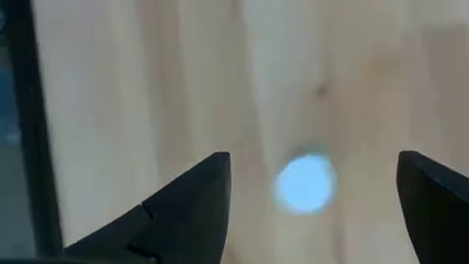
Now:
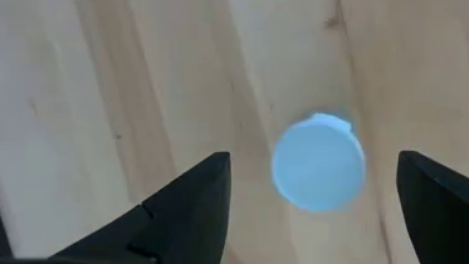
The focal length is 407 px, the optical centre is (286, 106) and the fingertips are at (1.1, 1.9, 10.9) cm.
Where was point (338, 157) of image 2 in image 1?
[318, 181]
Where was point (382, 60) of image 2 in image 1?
[352, 121]
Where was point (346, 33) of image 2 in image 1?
[330, 100]
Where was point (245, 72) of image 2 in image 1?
[258, 115]
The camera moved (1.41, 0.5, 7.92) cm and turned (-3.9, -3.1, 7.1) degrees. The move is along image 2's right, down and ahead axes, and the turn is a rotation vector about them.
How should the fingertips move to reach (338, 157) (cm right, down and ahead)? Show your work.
Match in image 1: (318, 181)
Lens distortion: small, but the parallax is too slight for a reliable depth
Depth by eye ~ 11.7 cm
Right of the camera = (x - centre x) * depth / focal length = (338 - 286) * 11.7 / 407 = 1.5 cm
Down from the camera = (y - centre y) * depth / focal length = (157 - 106) * 11.7 / 407 = 1.5 cm
From the fingertips = (right, down, depth) - fingertips = (1.5, 1.5, 11.7) - (1.1, 1.9, 10.9) = (0.4, -0.4, 0.8) cm
Between the fingers? maybe
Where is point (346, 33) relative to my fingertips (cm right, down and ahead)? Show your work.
Match in image 1: (330, 100)
Lens distortion: small
Without the rotation = (330, 100) rotated by (3.9, 3.1, -7.1) degrees = (350, 65)
Parallax in y = 65 - 33 = 32 px
Pixels from centre = 65 - 106 = -41 px
Depth = (focal length * move down - pixels from centre * move ahead) / parallax = (407 * 0.5 - (-41) * 7.92) / 32 = (203.5 - (-324.72)) / 32 = 528.22 / 32 = 16.5 cm
Right of the camera = (x - centre x) * depth / focal length = (346 - 286) * 16.5 / 407 = 2.4 cm
Down from the camera = (y - centre y) * depth / focal length = (33 - 106) * 16.5 / 407 = -3.0 cm
From the fingertips = (right, down, depth) - fingertips = (2.4, -3.0, 16.5) - (1.1, 1.9, 10.9) = (1.3, -4.9, 5.6) cm
Between the fingers? no
